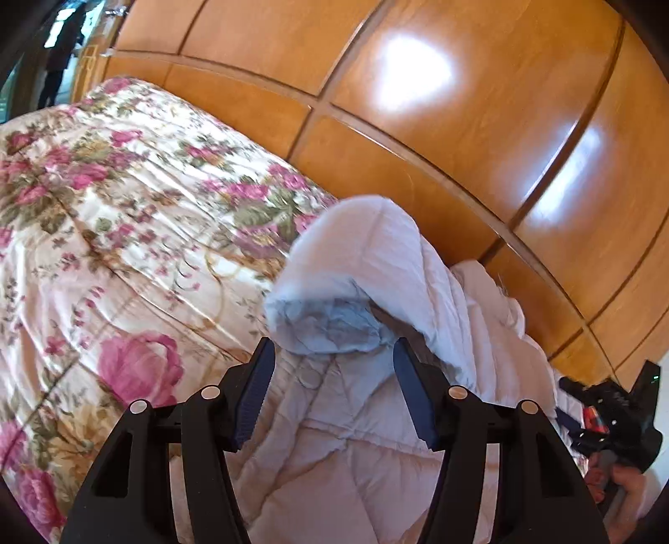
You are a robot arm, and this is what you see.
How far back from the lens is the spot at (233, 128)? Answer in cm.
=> Around 39.8 centimeters.
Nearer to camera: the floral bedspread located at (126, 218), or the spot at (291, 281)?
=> The closer one is the spot at (291, 281).
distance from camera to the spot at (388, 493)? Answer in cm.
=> About 10.5 centimeters from the camera.
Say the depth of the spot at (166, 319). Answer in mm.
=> About 144 millimeters from the camera.
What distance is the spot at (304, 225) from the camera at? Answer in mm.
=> The camera is 295 millimeters from the spot at (304, 225).
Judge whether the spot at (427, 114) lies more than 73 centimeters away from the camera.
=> no
